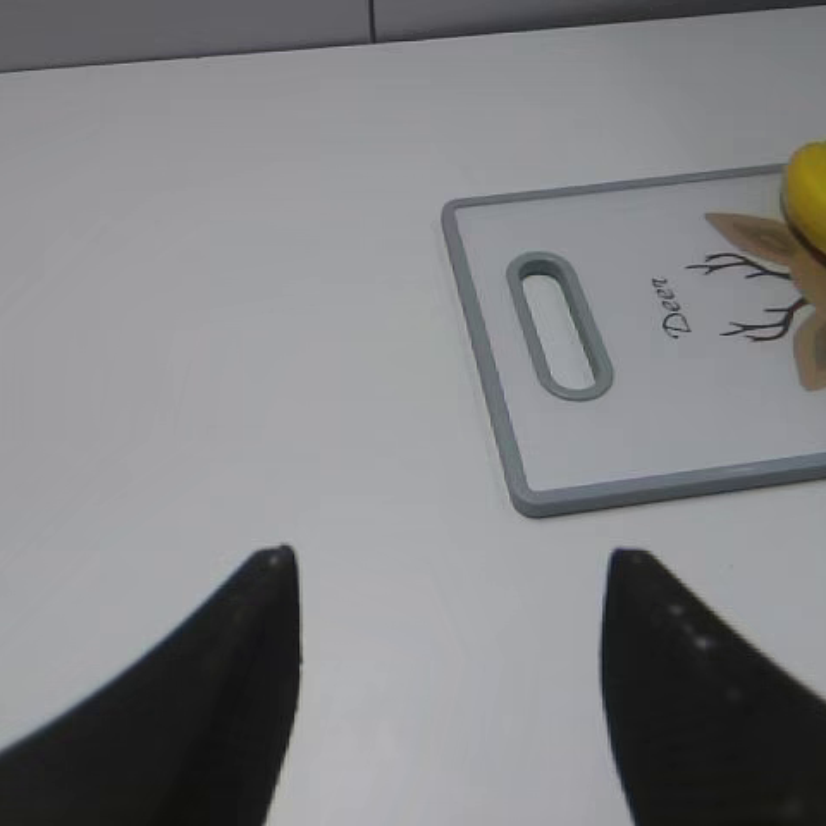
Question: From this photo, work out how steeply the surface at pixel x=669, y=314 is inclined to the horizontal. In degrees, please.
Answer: 0

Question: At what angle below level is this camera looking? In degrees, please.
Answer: 52

